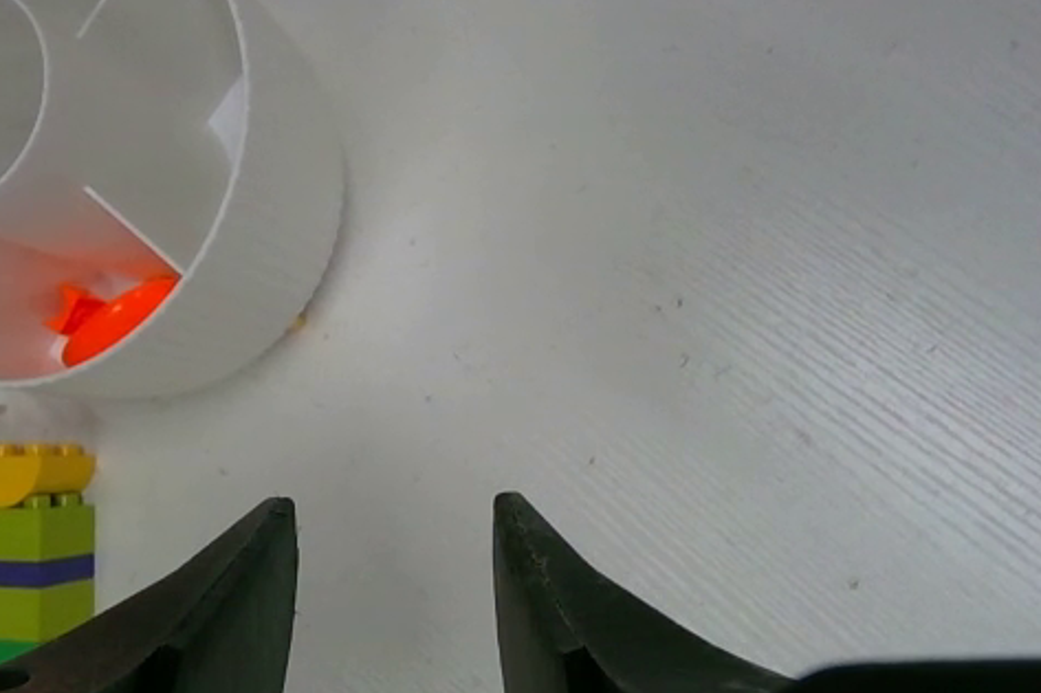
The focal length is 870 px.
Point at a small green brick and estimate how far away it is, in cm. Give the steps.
Location: (47, 529)
Edge pixels: (29, 500), (33, 560)
Span in pixels = sqrt((33 - 29)^2 + (560 - 500)^2) = 60 px
Physical span: about 2.2 cm
Depth = focal length * physical span / span in pixels = 870 * 2.2 / 60 = 31.9 cm
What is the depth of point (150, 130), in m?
0.26
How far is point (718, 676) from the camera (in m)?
0.07
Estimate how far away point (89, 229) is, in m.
0.26
